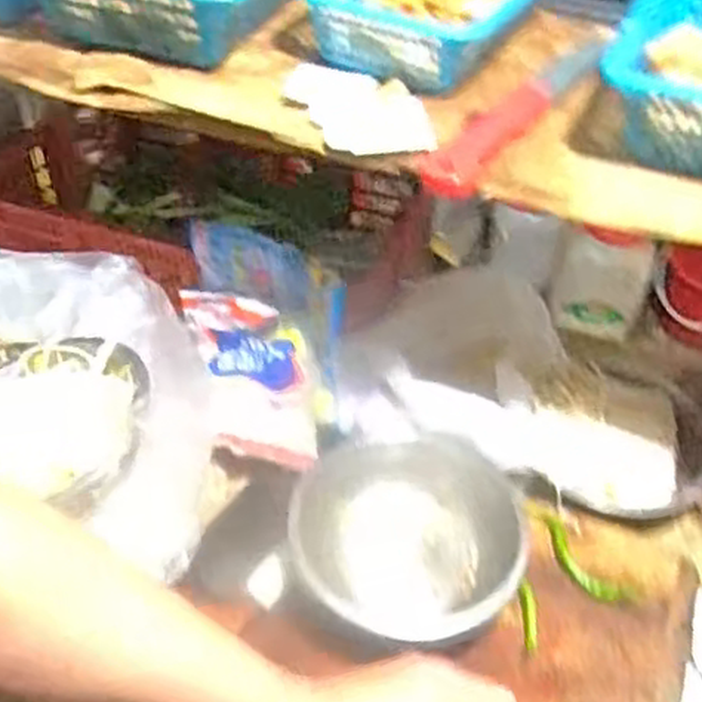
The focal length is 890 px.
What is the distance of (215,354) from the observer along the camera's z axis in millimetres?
836

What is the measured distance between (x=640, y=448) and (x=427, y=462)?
19.4 centimetres

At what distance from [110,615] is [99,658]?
0.020 meters

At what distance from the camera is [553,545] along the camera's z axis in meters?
0.754

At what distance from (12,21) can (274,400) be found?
392 mm

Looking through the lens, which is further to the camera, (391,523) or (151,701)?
(391,523)

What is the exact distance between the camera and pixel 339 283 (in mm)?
813

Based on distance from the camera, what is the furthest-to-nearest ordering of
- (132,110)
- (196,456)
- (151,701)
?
1. (196,456)
2. (132,110)
3. (151,701)

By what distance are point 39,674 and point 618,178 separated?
48.2cm

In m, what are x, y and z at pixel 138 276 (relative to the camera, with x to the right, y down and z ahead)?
(-0.201, -0.070, 0.839)

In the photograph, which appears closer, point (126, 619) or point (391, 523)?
point (126, 619)

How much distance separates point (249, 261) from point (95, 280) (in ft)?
0.457

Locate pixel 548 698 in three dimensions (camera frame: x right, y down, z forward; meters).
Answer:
(0.151, 0.266, 0.670)

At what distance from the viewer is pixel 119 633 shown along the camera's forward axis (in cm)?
41.9

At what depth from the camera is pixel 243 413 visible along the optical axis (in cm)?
78.4

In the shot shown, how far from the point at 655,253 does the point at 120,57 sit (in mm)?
1293

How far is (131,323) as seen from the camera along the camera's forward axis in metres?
0.772

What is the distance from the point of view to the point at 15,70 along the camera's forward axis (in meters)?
0.702

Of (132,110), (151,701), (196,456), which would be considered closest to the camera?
(151,701)

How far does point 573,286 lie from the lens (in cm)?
182.0

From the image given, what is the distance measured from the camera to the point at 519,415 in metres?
0.815

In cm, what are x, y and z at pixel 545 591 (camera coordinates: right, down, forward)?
(16.1, 19.9, 72.7)

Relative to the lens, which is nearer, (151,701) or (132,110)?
(151,701)
